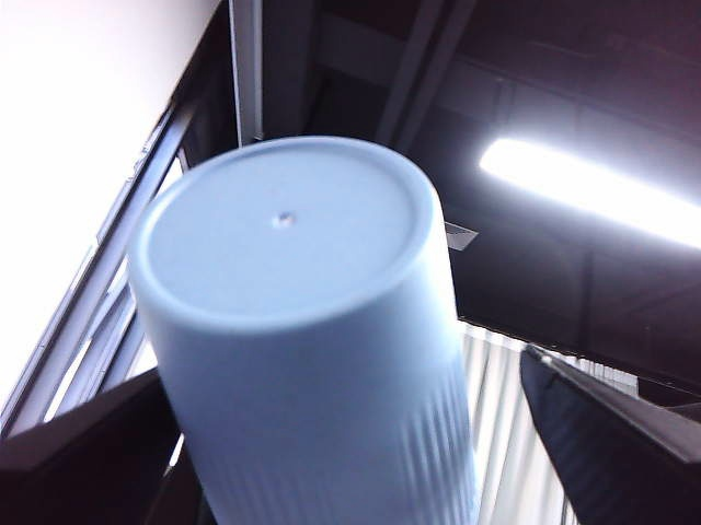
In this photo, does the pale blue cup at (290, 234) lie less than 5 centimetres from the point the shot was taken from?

nope

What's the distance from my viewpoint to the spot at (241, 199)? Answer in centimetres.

9.3 centimetres

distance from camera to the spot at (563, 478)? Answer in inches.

3.9 inches

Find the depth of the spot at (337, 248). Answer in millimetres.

83 millimetres

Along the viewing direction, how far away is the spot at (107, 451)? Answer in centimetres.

8.3 centimetres

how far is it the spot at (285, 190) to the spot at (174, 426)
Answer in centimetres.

5.4 centimetres

